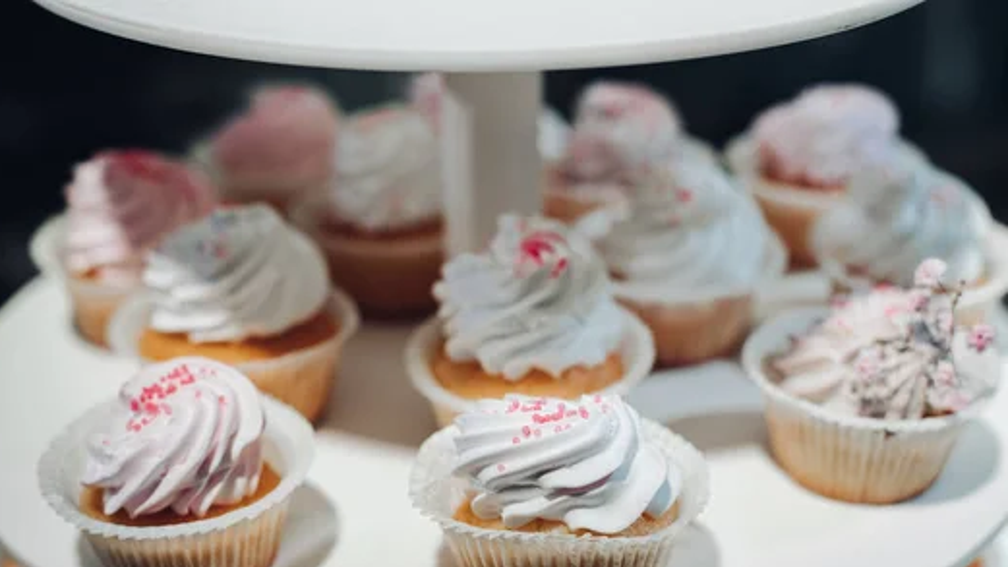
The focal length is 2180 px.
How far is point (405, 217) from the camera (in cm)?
68.9
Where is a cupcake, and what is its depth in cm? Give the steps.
Position in the image: (560, 507)
Edges: (413, 488), (691, 519)
Apparent size = sqrt((691 - 413)**2 + (519 - 488)**2) = 280 px
Physical size ~ 6.7 cm
Distance = focal length * physical size / apparent size = 2180 * 6.7 / 280 = 52.2 cm
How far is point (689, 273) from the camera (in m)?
0.64
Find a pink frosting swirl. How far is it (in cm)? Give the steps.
Position in the image: (180, 440)
Edges: (86, 484), (260, 395)
Apparent size = sqrt((260 - 86)**2 + (484 - 395)**2) = 195 px
Physical size ~ 4.8 cm
Distance = focal length * physical size / apparent size = 2180 * 4.8 / 195 = 53.7 cm
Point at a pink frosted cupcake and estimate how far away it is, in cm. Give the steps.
Position in the image: (180, 482)
Edges: (68, 521), (312, 434)
Apparent size = sqrt((312 - 68)**2 + (521 - 434)**2) = 259 px
Physical size ~ 6.4 cm
Distance = focal length * physical size / apparent size = 2180 * 6.4 / 259 = 53.9 cm
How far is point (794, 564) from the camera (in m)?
0.54
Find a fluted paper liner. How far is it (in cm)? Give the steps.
Position in the image: (558, 560)
Edges: (415, 506), (670, 552)
Apparent size = sqrt((670 - 415)**2 + (552 - 506)**2) = 259 px
Physical size ~ 6.2 cm
Distance = focal length * physical size / apparent size = 2180 * 6.2 / 259 = 52.2 cm
